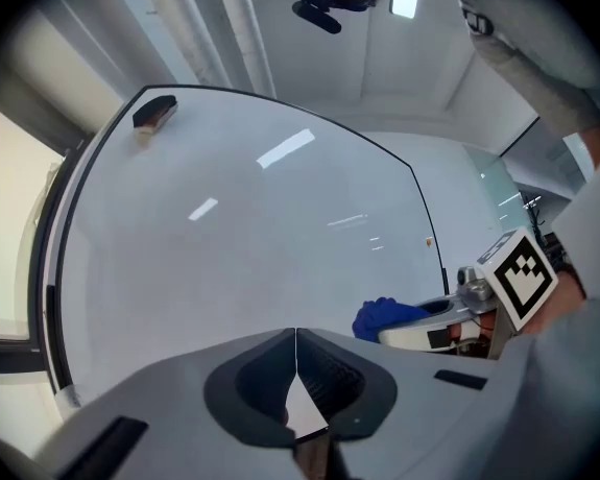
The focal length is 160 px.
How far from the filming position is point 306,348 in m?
0.084

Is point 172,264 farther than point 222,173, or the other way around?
point 222,173

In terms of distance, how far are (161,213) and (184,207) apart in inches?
1.63

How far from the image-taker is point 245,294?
9.34 inches

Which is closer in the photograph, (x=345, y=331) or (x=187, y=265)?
(x=187, y=265)

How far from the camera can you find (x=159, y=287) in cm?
18.4

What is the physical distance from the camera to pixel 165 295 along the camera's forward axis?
0.185 m

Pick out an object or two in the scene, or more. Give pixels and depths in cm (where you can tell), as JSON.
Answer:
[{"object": "cloth", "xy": [385, 318]}, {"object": "board", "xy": [261, 224], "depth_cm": 28.4}, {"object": "dark eraser", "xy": [157, 112]}]

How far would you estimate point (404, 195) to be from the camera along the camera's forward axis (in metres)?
0.588

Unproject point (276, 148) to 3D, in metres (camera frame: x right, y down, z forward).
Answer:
(-0.058, -0.224, 0.356)

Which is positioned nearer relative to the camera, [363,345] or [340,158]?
[363,345]

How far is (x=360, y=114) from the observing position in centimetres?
161.1

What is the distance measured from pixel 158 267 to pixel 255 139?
1.113 feet

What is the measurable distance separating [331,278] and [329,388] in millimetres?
255

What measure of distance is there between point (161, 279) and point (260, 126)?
408mm

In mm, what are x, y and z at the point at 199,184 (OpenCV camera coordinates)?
(-184, -105, 255)

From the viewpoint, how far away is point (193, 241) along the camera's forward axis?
226mm

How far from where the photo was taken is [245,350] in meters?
0.066
